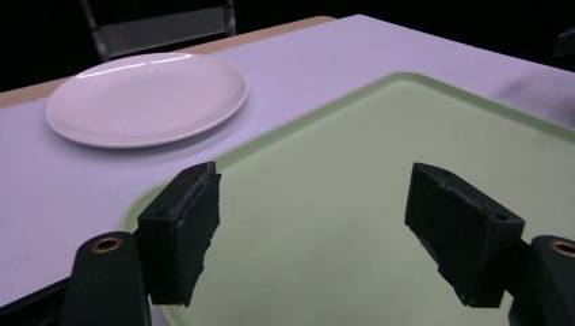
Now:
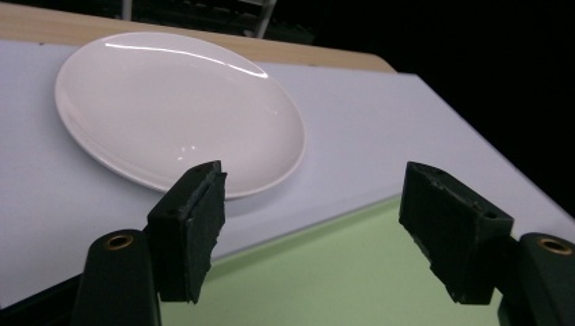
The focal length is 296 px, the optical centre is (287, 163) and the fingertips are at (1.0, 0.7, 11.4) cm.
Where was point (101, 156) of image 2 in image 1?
[100, 142]
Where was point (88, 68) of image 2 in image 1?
[70, 96]
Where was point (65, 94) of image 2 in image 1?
[56, 115]
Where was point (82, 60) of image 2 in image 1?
[63, 92]
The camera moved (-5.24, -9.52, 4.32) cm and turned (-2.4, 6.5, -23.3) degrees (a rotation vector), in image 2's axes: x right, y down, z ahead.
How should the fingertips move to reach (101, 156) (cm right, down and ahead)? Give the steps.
In image 1: (100, 142)
Lens distortion: small
With the camera's turn undone = (100, 142) rotated by (2.4, -6.5, 23.3) degrees = (77, 42)
Disparity in y = 42 - 156 = -114 px
Pixels from centre = 42 - 163 = -121 px
Depth = (focal length · move down - pixels from centre · move ahead) / disparity = (296 · (-9.52) - (-121) · 4.32) / (-114) = (-2817.92 - (-522.72)) / (-114) = -2295.2 / (-114) = 20.1 cm
Right of the camera ≈ -12.8 cm
Down from the camera ≈ -0.4 cm
From the fingertips = (right, down, depth) - fingertips = (-12.8, -0.4, 20.1) - (1.0, 0.7, 11.4) = (-13.8, -1.1, 8.7) cm
Would closing now pinch that exact spot? no
